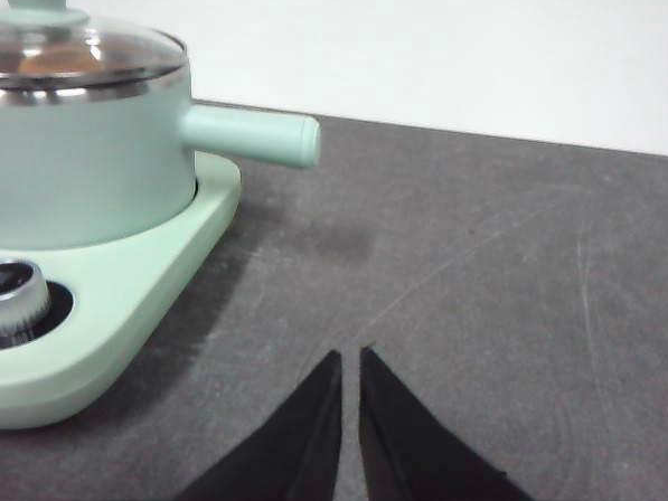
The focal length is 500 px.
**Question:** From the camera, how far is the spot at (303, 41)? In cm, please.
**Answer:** Relative to the camera, the spot at (303, 41) sits at a depth of 68.0 cm.

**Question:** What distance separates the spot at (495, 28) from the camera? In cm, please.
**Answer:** The distance between the camera and the spot at (495, 28) comes out to 63.2 cm.

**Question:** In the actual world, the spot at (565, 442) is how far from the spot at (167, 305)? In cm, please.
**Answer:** As the crow flies, the spot at (565, 442) to the spot at (167, 305) is 22.7 cm.

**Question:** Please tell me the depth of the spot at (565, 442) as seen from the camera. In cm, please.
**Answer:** The distance from the camera to the spot at (565, 442) is 26.4 cm.

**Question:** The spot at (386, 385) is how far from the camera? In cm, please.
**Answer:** The spot at (386, 385) appears at a camera distance of 10.0 cm.

